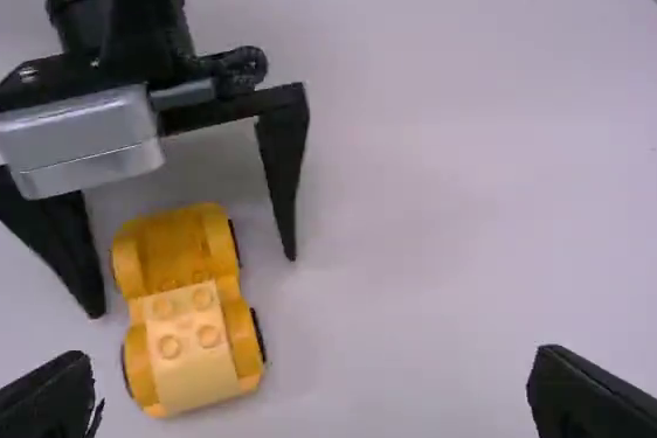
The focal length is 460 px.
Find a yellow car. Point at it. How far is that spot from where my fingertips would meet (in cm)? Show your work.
Where the fingertips would meet: at (314, 374), depth ≈ 9.5 cm
Yellow car: at (194, 346), depth ≈ 18.9 cm
Ahead = object depth − fingertip depth = 18.9 − 9.5 = 9.4 cm
Right of the fingertips ≈ -4.9 cm
Down from the fingertips ≈ 2.3 cm
Straight-line distance = √(ahead² + right² + down²) = √(9.4² + (-4.9)² + 2.3²) = 10.8 cm
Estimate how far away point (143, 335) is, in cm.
19.4
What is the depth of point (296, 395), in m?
0.220
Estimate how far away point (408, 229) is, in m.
0.265
